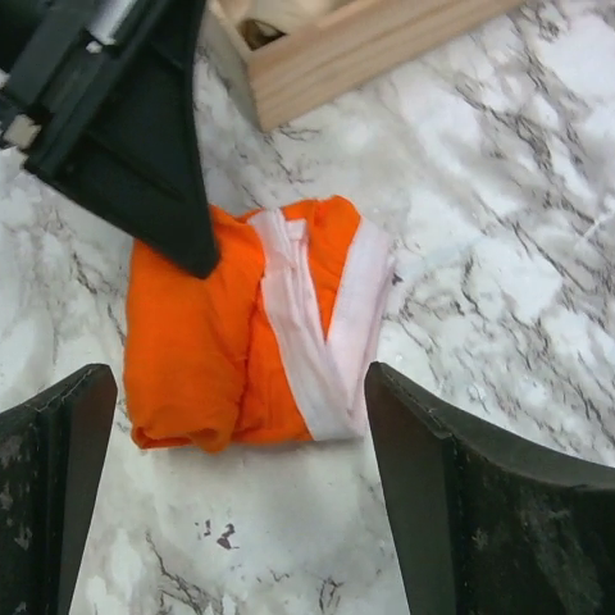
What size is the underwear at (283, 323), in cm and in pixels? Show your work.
Real span ~ 11.2 cm
Edge pixels: (127, 337), (381, 315)
Span in the image = sqrt((381 - 127)**2 + (337 - 315)**2) = 255 px
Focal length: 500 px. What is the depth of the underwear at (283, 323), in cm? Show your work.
Depth = focal length * real span / span in the image = 500 * 11.2 / 255 = 22.0 cm
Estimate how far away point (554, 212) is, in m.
0.234
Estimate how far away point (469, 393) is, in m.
0.213
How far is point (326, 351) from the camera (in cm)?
21.1
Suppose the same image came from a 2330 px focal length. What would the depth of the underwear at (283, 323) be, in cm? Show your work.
Depth = focal length * real span / span in the image = 2330 * 11.2 / 255 = 102.3 cm
